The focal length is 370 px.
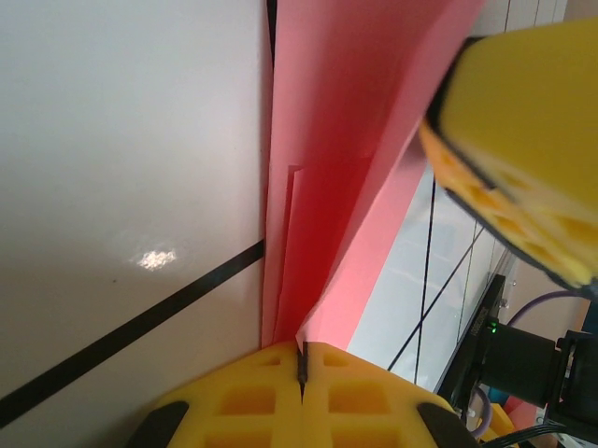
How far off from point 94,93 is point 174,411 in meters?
0.050

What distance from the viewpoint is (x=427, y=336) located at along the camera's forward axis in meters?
0.220

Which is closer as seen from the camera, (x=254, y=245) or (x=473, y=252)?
(x=254, y=245)

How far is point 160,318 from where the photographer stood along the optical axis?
0.063m

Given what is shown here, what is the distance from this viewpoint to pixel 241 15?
62 millimetres

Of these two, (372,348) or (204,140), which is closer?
(204,140)

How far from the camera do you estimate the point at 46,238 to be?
0.046 metres

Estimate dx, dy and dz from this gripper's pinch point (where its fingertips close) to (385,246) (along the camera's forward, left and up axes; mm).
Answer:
(38, -30, 27)

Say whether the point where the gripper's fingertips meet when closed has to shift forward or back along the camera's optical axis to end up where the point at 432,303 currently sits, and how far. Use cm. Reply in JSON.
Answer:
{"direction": "forward", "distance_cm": 11.7}

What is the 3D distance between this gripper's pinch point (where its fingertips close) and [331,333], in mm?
21

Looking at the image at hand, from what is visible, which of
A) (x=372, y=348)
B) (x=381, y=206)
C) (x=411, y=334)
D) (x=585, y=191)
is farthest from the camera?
(x=411, y=334)

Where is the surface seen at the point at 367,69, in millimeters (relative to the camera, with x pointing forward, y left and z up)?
(74, -14, 31)

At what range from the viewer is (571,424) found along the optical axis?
28.9 cm

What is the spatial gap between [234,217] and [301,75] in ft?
0.100

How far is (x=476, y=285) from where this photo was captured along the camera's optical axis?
1.077ft

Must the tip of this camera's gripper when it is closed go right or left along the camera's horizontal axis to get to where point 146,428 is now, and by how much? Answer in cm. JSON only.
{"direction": "left", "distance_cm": 2.5}

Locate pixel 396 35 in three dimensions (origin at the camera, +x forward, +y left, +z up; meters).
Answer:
(0.071, -0.019, 0.037)

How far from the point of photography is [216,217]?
0.222ft

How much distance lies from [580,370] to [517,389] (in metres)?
0.053

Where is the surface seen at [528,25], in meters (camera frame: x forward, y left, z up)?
(0.259, -0.164, 0.142)

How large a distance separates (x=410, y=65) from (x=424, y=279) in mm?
140

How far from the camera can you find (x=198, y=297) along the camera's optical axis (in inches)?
2.70

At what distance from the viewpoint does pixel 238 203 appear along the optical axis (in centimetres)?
7.2

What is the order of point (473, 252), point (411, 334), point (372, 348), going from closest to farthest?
point (372, 348) → point (411, 334) → point (473, 252)

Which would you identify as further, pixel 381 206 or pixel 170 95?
pixel 381 206

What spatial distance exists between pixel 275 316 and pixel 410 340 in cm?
12.7
